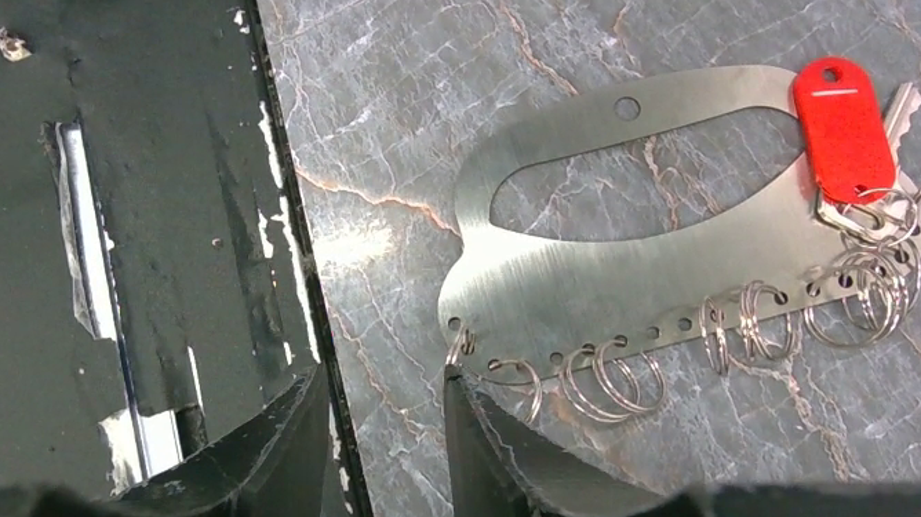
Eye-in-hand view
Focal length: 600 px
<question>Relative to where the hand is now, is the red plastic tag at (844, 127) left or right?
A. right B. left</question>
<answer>A</answer>
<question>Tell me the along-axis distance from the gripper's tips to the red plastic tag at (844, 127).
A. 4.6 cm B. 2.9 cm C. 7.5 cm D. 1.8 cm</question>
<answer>C</answer>
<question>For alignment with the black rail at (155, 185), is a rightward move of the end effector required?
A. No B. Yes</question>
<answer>A</answer>
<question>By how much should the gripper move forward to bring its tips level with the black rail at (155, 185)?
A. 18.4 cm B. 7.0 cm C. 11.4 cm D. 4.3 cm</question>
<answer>B</answer>
